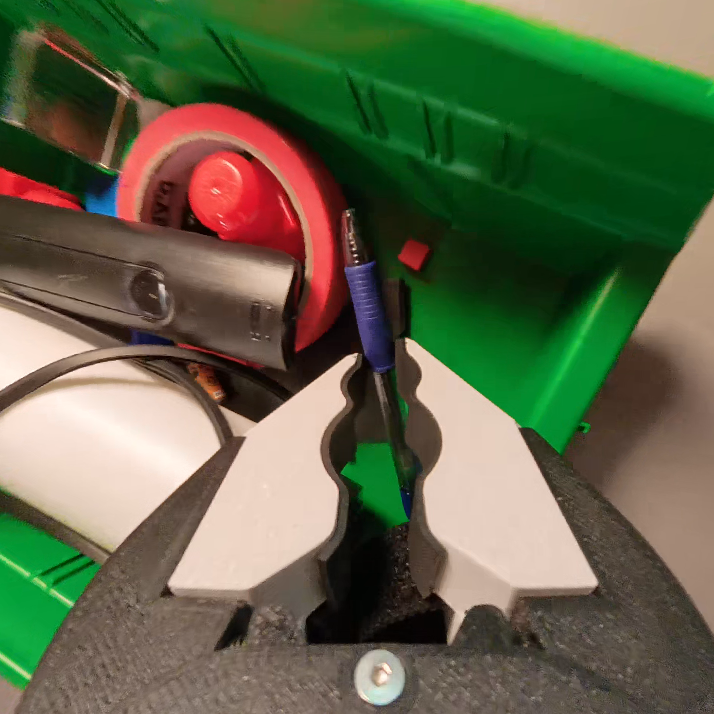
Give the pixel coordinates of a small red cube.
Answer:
(414, 255)

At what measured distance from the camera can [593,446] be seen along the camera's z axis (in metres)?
0.173

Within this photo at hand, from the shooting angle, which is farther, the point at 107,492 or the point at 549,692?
the point at 107,492

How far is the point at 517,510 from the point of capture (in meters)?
0.072

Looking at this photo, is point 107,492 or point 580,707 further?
point 107,492

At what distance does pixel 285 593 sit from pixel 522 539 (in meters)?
0.040

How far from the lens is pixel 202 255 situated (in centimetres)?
15.6

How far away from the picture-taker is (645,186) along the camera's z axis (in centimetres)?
10.5

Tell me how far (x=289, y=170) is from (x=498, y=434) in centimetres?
11.6

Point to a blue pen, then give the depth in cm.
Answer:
[368, 310], 13.6 cm

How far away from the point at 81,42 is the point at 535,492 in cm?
24.0

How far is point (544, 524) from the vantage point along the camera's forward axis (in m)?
0.069

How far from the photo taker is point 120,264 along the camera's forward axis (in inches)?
6.45

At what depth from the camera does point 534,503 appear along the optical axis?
0.073 metres

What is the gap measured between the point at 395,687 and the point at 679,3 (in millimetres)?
243

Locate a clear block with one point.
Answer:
(66, 117)

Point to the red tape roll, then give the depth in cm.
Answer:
(312, 203), 15.3 cm

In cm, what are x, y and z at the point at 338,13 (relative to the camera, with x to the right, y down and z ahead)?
(-0.4, -7.8, 10.5)

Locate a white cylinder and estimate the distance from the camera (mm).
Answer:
(45, 411), 158 mm

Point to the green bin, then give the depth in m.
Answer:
(526,127), 0.108 m

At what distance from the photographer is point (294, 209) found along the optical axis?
0.169 meters

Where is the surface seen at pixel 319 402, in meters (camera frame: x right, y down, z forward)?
(-0.009, 0.012, 0.105)
